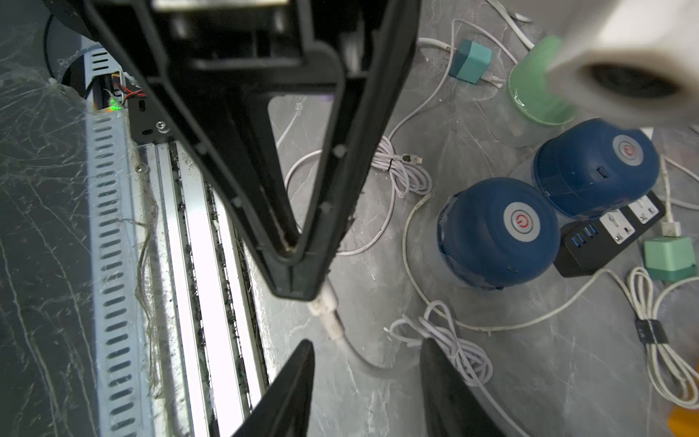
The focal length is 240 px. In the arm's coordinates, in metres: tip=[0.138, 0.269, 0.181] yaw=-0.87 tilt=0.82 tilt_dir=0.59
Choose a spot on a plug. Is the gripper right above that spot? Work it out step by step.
Plug: at (326, 304)
Going straight down, the gripper lands at: (342, 324)
Error right in the image ≈ -0.014 m
Error up in the image ≈ 0.016 m
Image right, in the arm's axes = (cos(yaw), sin(yaw)) = (cos(-0.87), sin(-0.87)) = (0.645, -0.764)
Image up, in the arm's axes = (-sin(yaw), cos(yaw)) = (0.764, 0.645)
Move = error right × image right + error up × image up = -0.014 × (0.645, -0.764) + 0.016 × (0.764, 0.645) = (0.003, 0.021) m
Target = tip + move = (0.138, 0.269) + (0.003, 0.021) = (0.141, 0.290) m
Length of the move = √(0.003² + 0.021²) = 0.021 m
Lined up (within 0.02 m)? 0.021 ≥ 0.02, so no
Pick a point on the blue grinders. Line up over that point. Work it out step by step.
Blue grinders: at (499, 233)
Going straight down, the gripper lands at: (342, 324)
Error right in the image ≈ 0.109 m
Error up in the image ≈ 0.064 m
Image right, in the arm's axes = (cos(yaw), sin(yaw)) = (cos(-0.87), sin(-0.87)) = (0.645, -0.764)
Image up, in the arm's axes = (-sin(yaw), cos(yaw)) = (0.764, 0.645)
Move = error right × image right + error up × image up = 0.109 × (0.645, -0.764) + 0.064 × (0.764, 0.645) = (0.119, -0.042) m
Target = tip + move = (0.138, 0.269) + (0.119, -0.042) = (0.257, 0.227) m
Length of the move = √(0.119² + (-0.042)²) = 0.126 m
Lined up already (within 0.02 m)? 0.126 ≥ 0.02, so no
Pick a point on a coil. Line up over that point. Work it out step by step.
Coil: at (448, 337)
Going straight down, the gripper lands at: (342, 324)
Error right in the image ≈ 0.115 m
Error up in the image ≈ -0.013 m
Image right, in the arm's axes = (cos(yaw), sin(yaw)) = (cos(-0.87), sin(-0.87)) = (0.645, -0.764)
Image up, in the arm's axes = (-sin(yaw), cos(yaw)) = (0.764, 0.645)
Move = error right × image right + error up × image up = 0.115 × (0.645, -0.764) + (-0.013) × (0.764, 0.645) = (0.064, -0.096) m
Target = tip + move = (0.138, 0.269) + (0.064, -0.096) = (0.202, 0.173) m
Length of the move = √(0.064² + (-0.096)²) = 0.115 m
Lined up already (within 0.02 m)? 0.115 ≥ 0.02, so no
